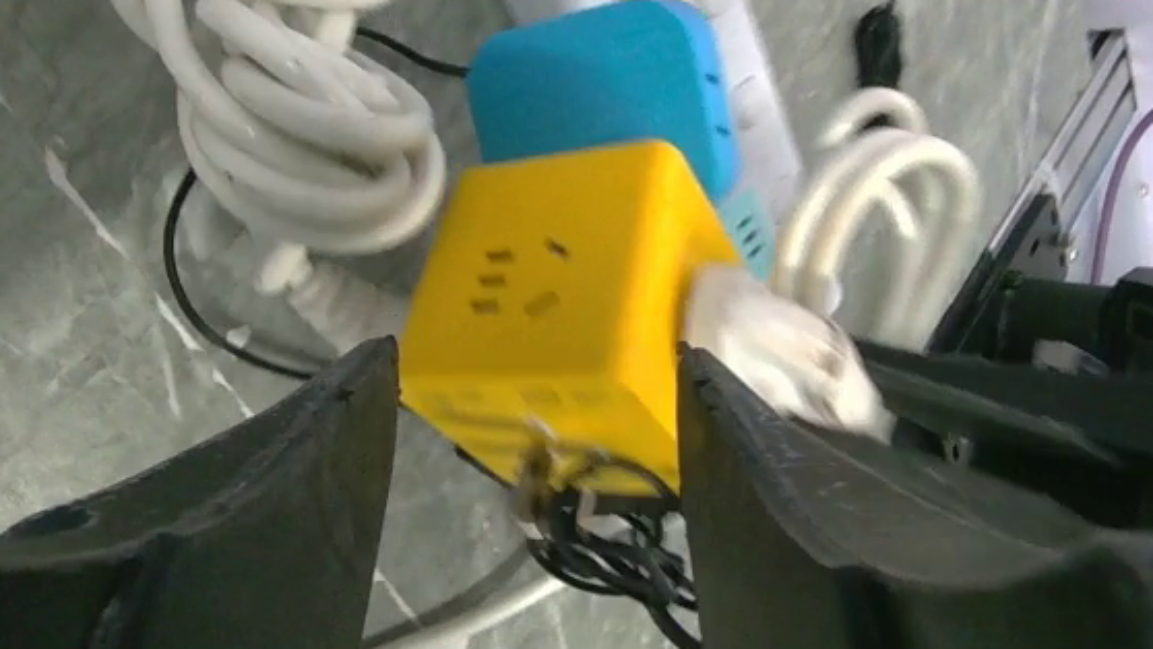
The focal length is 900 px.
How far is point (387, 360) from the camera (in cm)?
13.3
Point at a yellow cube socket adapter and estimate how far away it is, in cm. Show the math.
Location: (579, 234)
Endpoints: (528, 457), (609, 147)
Size in the image = sqrt((609 - 528)^2 + (457 - 147)^2) = 320 px
True size: about 6.9 cm
Depth = focal length * true size / size in the image = 900 * 6.9 / 320 = 19.4 cm
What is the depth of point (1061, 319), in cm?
49.9
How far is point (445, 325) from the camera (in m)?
0.182
